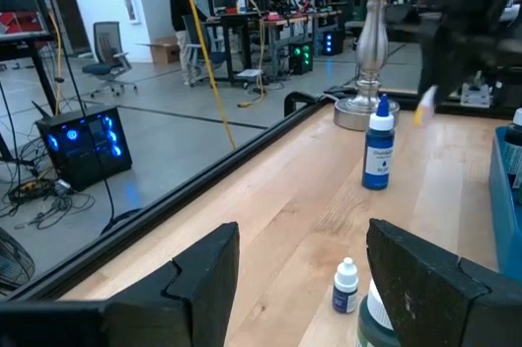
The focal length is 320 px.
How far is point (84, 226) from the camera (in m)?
1.533
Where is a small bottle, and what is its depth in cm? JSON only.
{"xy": [345, 277], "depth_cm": 23.4}
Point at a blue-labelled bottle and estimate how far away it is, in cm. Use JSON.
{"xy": [379, 138], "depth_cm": 38.2}
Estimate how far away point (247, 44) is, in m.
3.346
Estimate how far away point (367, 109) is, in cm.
58.7
